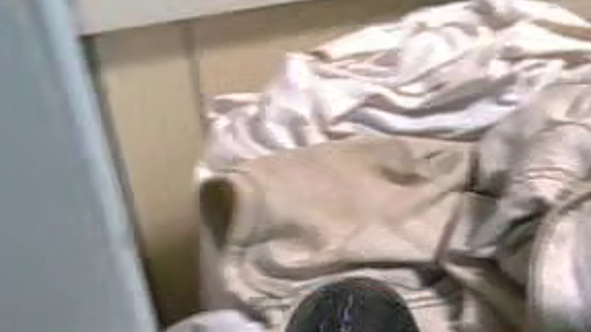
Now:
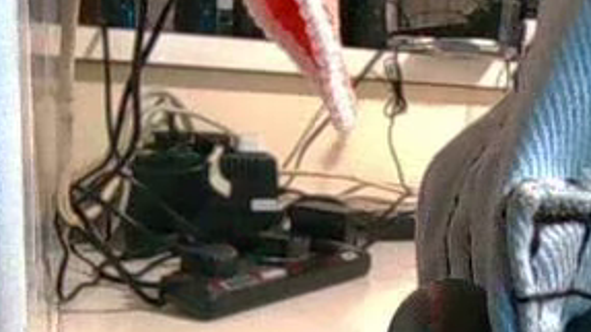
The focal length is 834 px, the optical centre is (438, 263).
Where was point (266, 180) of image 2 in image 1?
out of view
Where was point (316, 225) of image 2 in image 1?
out of view
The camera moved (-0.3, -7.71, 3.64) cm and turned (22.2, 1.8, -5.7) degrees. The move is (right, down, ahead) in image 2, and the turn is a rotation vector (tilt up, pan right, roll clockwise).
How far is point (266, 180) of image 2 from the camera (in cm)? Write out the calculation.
Match in image 1: out of view, so can't triangulate
Estimated depth ~ 89.1 cm
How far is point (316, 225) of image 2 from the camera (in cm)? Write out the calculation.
Match in image 1: out of view, so can't triangulate
Estimated depth ~ 82.6 cm
